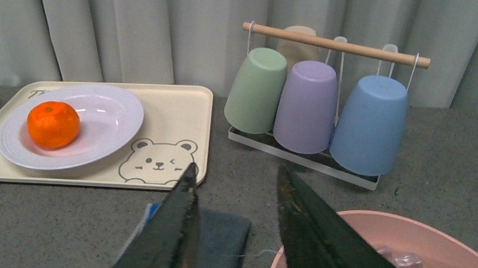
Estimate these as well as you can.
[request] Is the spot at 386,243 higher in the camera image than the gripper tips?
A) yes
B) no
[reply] B)
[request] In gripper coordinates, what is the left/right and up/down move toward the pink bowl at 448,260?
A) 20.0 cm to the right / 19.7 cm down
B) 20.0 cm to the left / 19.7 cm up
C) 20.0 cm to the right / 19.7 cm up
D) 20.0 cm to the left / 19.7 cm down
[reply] A)
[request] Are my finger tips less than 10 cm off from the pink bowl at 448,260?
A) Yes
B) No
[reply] B)
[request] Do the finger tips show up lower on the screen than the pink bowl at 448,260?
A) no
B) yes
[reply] A)
